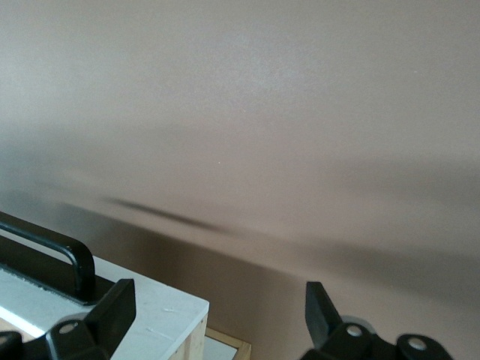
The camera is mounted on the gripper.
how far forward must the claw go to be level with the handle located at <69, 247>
I'd say 4.4 centimeters.
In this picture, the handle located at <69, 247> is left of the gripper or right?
I'm going with left.
